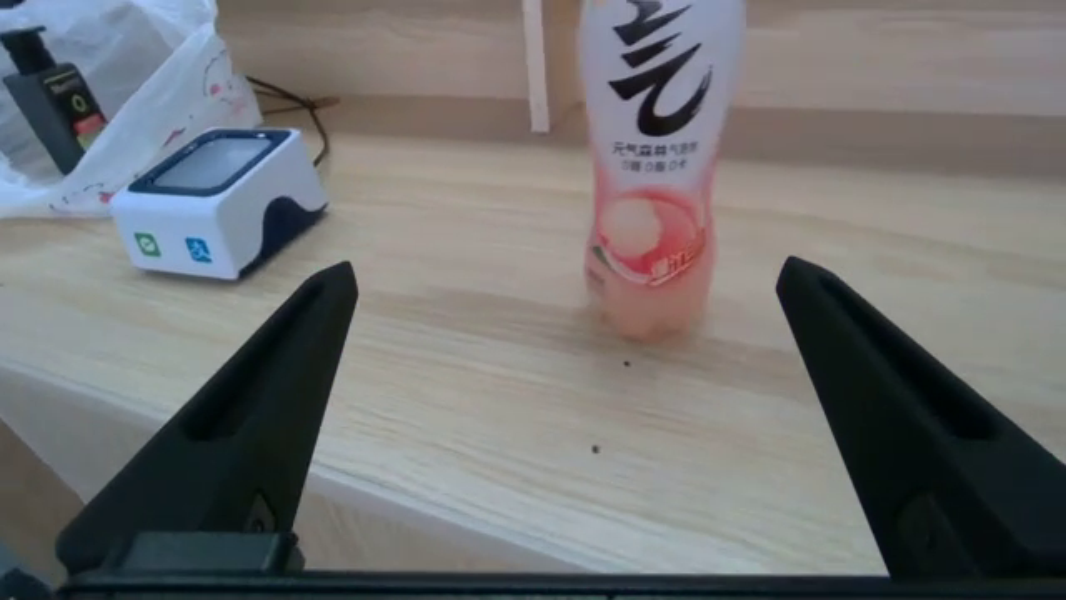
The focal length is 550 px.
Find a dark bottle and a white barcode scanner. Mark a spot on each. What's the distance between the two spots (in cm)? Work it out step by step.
Dark bottle: at (45, 85), depth ~ 54.9 cm
White barcode scanner: at (217, 209), depth ~ 34.7 cm
Offset in the image plane ~ 33.3 cm
Depth offset = 54.9 - 34.7 = 20.2 cm
Straight-line distance = sqrt(offset in the image plane**2 + depth offset**2) = sqrt(33.3**2 + 20.2**2) = 38.9 cm
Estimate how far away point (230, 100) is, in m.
0.546
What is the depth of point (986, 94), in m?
0.467
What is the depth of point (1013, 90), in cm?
46.0
